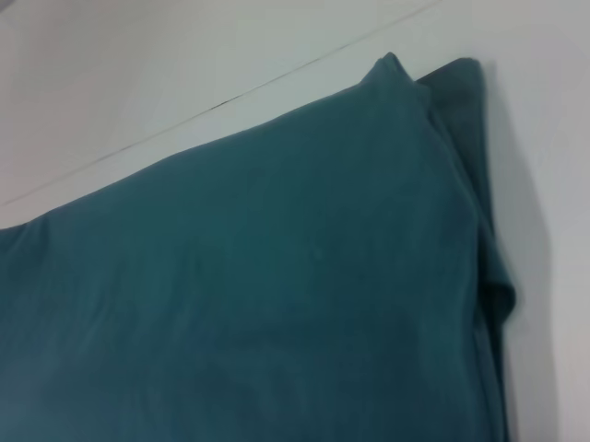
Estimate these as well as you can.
Query: Is it the case that the point at 117,203 lies farther from the camera than the point at 423,205?
Result: Yes
Query: How far is the point at 58,37 from me, looking through this camera in metres? Leave out the unit.
Result: 0.790
Query: By what amount is the point at 96,324 deeper than the point at 233,305 in metres? Leave out the unit.
Result: 0.067
Query: Estimate the camera's range to the point at 559,354. Answer in metres. Leave out the unit.
Result: 0.212
Query: How far back from the lens is the point at 169,232 in metres? Leave out the unit.
Result: 0.384
Query: How far is it from the point at 58,37 over to the point at 559,354 in metres? Leave out the unit.
Result: 0.788
